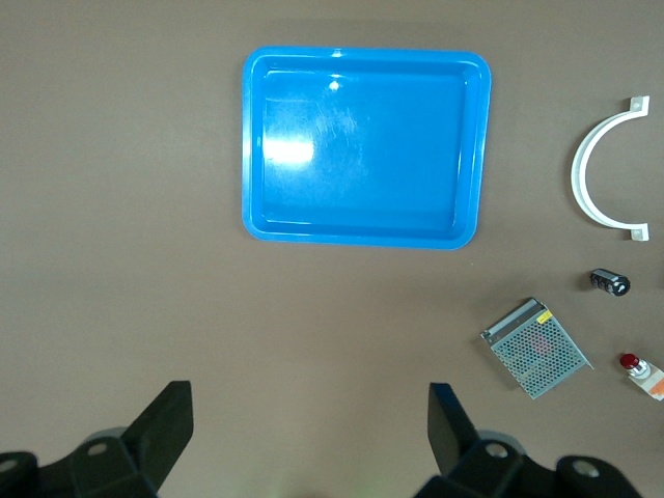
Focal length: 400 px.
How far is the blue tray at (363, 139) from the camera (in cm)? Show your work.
True span: about 33.2 cm
Edges: (243, 143), (482, 151)
Span in the image = sqrt((482 - 243)^2 + (151 - 143)^2) = 239 px
Distance from the camera = focal length * true span / span in the image = 400 * 33.2 / 239 = 55.6 cm
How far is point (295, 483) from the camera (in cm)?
68.7
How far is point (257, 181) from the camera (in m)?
0.586
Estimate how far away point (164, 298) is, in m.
0.635
